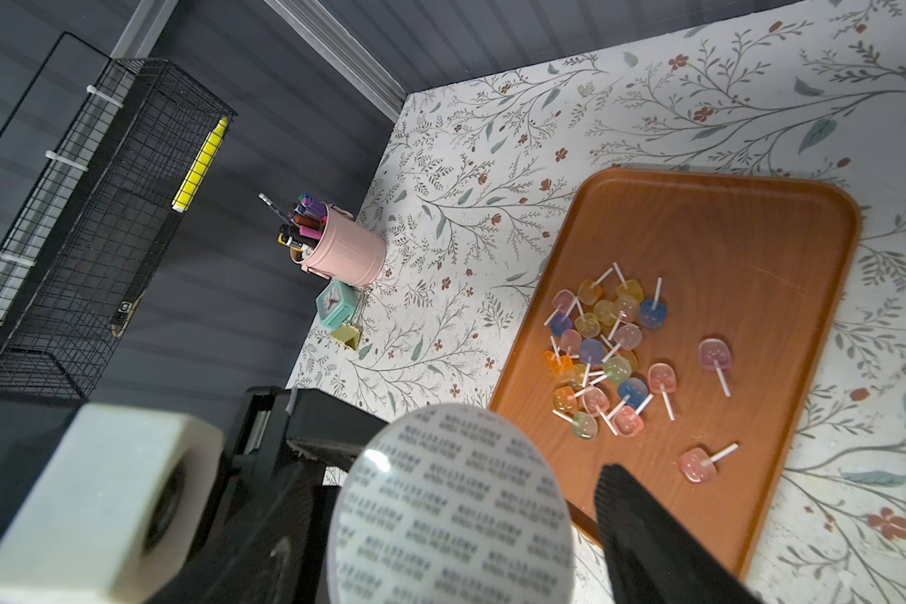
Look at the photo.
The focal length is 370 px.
[INFO] lateral correction for the brown tray at column 748, row 245: right: 23.3 centimeters
[INFO] the brown tray at column 748, row 245 forward distance from tips along the approach axis: 21.8 centimeters
